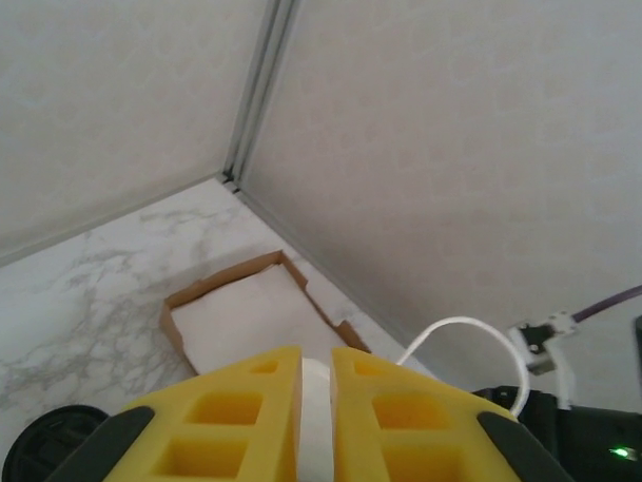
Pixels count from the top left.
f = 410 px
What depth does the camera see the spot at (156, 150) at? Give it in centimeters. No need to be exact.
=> 63 centimeters
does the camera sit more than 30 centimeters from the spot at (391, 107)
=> Yes
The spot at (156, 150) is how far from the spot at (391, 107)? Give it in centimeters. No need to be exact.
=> 36 centimeters
